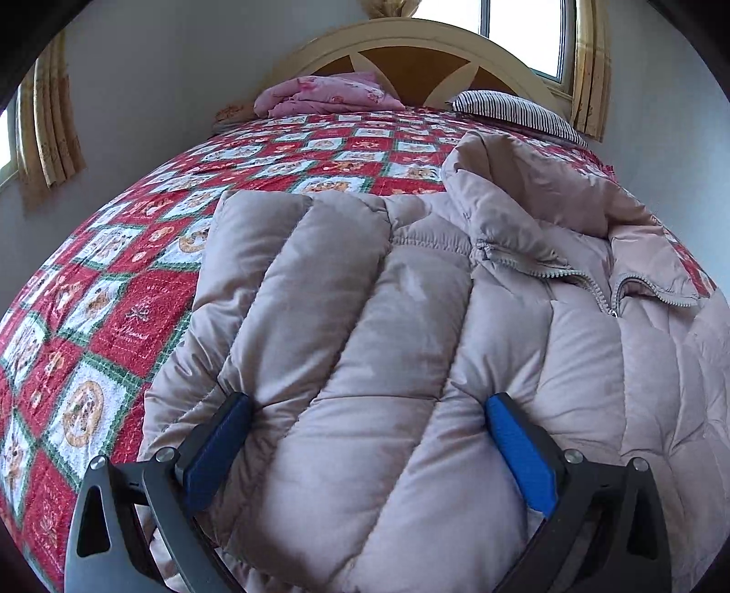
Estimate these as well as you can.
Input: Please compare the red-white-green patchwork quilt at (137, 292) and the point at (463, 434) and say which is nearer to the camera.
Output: The point at (463, 434)
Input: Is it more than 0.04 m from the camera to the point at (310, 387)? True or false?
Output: True
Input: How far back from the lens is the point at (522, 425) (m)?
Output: Around 0.070 m
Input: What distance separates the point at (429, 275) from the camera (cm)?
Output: Around 12.5 cm
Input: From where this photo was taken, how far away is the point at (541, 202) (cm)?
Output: Around 19.6 cm
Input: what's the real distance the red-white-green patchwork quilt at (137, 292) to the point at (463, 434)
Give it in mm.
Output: Around 245 mm
